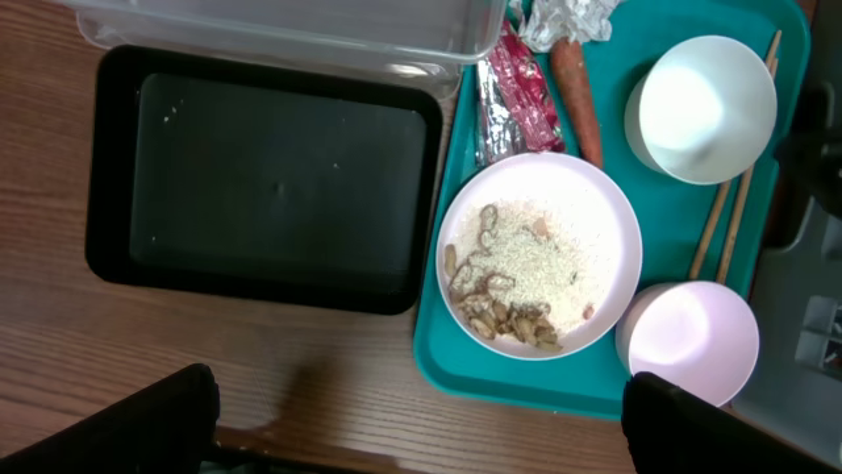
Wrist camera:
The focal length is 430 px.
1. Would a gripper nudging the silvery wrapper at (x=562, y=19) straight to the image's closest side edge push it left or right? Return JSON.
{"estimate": "right"}
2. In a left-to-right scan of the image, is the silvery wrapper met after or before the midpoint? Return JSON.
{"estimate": "after"}
